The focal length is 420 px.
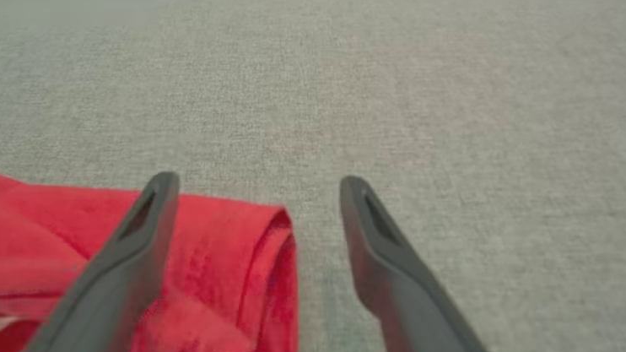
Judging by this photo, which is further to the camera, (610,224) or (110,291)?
(610,224)

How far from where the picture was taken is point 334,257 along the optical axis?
0.138 metres

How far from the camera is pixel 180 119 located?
0.179 metres

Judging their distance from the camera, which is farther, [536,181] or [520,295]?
[536,181]

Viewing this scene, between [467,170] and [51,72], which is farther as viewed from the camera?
[51,72]

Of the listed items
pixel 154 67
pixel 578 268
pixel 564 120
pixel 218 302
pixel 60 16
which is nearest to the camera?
pixel 218 302

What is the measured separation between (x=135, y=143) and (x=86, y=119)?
0.033m

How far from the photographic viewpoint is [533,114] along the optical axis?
188 mm

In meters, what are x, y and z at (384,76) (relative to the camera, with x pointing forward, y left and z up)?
(0.206, -0.034, 0.049)

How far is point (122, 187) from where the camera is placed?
152 millimetres

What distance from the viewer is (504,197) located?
0.157 m

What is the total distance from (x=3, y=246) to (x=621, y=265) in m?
0.198

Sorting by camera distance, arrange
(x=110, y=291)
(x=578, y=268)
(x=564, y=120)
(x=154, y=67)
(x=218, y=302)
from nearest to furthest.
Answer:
(x=110, y=291)
(x=218, y=302)
(x=578, y=268)
(x=564, y=120)
(x=154, y=67)

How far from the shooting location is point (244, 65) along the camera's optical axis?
210 millimetres

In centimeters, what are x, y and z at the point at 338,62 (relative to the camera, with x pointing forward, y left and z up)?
(21.2, -1.3, 5.9)

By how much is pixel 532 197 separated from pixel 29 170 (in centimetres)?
19.6

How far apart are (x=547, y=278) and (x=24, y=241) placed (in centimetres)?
16.7

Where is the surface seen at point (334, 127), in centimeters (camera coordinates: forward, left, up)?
(17.9, -0.9, 2.1)

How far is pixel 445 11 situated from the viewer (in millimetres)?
259

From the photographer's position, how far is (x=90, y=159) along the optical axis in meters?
0.162

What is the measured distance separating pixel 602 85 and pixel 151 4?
0.270m

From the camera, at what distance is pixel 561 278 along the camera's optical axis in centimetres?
13.7

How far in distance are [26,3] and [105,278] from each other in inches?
12.47
